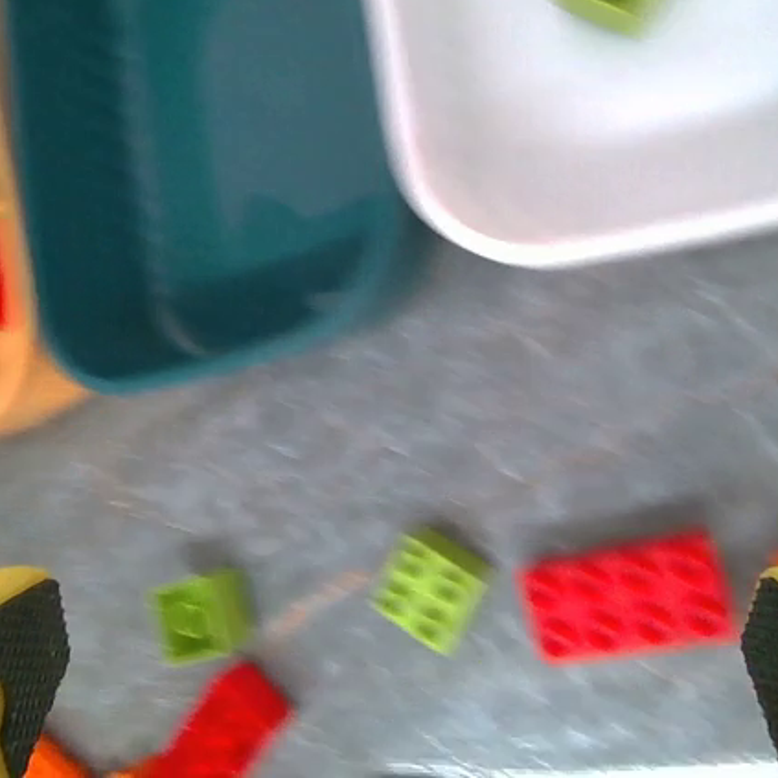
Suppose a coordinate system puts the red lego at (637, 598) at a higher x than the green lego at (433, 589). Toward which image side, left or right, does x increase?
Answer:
right
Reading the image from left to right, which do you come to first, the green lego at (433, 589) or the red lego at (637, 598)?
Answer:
the green lego
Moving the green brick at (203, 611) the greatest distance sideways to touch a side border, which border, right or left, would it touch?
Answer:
right
